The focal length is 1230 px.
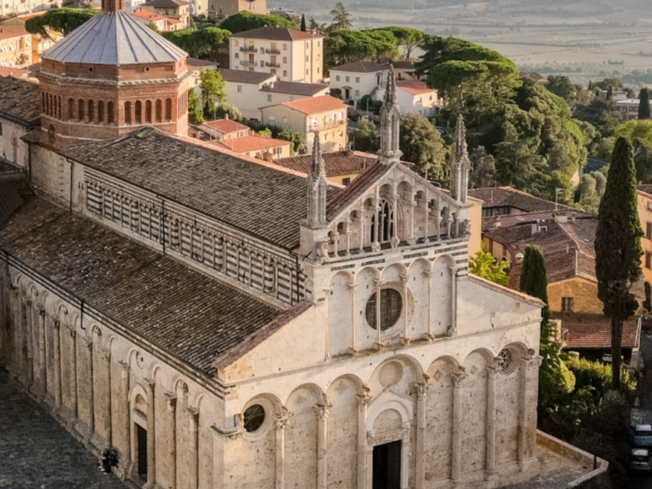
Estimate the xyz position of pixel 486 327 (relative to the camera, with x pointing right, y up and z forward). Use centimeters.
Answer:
(450, -233, 3470)

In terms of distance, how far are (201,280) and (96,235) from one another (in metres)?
7.86

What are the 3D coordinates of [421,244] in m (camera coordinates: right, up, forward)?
(2.50, -0.01, 32.52)

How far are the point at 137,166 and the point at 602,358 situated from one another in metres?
23.3

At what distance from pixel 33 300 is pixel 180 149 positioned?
714 centimetres

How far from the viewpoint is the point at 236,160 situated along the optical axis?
38122 millimetres

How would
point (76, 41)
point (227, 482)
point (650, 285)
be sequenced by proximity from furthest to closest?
point (650, 285) > point (76, 41) > point (227, 482)

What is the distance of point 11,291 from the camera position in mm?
43606

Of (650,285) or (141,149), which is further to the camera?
(650,285)

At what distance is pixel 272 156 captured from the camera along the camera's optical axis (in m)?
75.1

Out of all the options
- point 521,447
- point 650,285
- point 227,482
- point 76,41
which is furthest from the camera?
point 650,285

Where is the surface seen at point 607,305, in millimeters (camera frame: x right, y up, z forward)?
(11283, -2460, 49645)

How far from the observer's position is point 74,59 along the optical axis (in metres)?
46.6

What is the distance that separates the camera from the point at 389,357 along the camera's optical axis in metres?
33.0

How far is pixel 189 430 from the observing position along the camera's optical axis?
3208 centimetres

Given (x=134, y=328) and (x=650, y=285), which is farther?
(x=650, y=285)

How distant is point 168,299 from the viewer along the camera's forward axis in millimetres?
35197

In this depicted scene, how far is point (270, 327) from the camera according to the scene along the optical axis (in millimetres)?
30706

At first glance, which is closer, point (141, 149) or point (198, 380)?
point (198, 380)

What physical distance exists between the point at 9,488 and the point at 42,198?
1568 centimetres

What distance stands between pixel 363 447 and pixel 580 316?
27502 mm

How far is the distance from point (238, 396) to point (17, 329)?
1547 cm

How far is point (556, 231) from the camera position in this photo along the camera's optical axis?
217 ft
